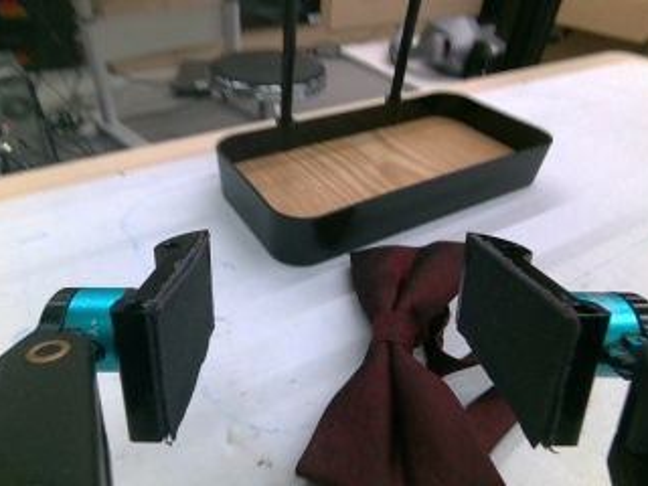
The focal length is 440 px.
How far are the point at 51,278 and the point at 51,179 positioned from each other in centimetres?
11.3

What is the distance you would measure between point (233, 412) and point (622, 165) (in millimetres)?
325

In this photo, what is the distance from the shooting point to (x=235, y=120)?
1.874 metres

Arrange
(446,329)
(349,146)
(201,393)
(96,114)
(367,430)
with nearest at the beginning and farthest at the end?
1. (367,430)
2. (201,393)
3. (446,329)
4. (349,146)
5. (96,114)

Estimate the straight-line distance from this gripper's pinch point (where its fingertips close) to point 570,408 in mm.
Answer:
60

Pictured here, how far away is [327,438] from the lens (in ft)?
0.455

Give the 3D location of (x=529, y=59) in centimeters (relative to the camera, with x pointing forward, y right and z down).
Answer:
(132.0, 59.8, -53.6)

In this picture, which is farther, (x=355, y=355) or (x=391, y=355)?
(x=355, y=355)

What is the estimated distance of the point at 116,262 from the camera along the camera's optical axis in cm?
21.4

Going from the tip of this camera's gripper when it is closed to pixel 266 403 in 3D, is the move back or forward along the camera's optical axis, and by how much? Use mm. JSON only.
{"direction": "forward", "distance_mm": 48}

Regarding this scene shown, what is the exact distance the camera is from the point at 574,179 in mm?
309

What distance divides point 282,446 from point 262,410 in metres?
0.016

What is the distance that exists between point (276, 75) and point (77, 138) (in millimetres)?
977

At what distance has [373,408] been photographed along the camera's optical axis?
0.144 meters

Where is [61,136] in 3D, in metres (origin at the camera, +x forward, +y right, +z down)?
(1.613, -1.006, -0.408)

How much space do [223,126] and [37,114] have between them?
707 millimetres

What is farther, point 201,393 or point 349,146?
point 349,146

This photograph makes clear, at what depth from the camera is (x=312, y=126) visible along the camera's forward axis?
297 mm

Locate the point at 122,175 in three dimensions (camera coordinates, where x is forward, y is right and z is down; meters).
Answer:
(0.279, -0.132, -0.044)

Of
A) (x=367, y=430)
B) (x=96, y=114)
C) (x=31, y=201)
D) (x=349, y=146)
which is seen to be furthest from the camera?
(x=96, y=114)

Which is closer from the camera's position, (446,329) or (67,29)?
(446,329)

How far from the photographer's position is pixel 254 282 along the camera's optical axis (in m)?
0.210

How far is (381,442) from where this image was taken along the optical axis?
0.137 m

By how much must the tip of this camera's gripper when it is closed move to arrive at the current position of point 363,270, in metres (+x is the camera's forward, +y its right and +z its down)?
(0.094, 0.016, 0.005)

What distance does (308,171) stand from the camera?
0.276m

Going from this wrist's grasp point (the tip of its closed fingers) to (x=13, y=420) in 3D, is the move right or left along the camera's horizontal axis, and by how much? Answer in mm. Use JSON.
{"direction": "left", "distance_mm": 39}

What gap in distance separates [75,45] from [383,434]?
2.710 meters
